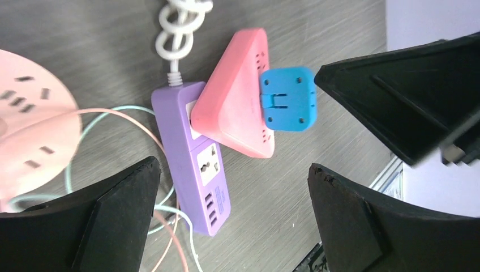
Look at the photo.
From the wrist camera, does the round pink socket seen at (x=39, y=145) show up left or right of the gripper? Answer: left
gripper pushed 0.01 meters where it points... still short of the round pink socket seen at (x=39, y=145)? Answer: yep
